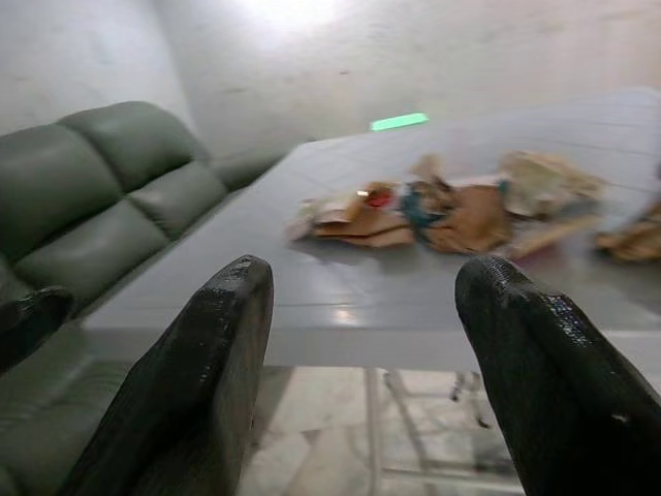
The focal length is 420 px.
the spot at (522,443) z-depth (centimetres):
7.2
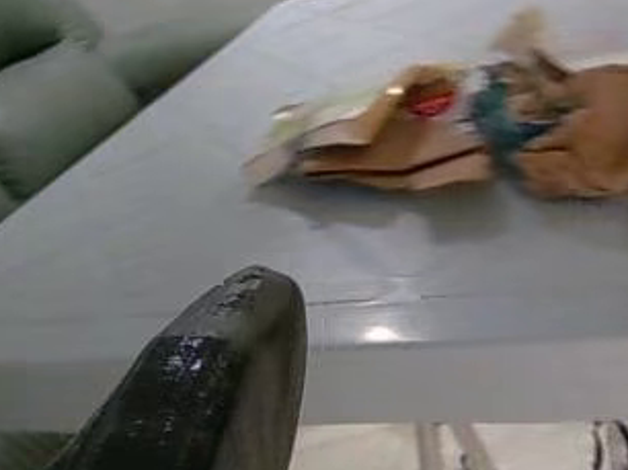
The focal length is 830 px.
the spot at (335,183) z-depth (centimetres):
48.5
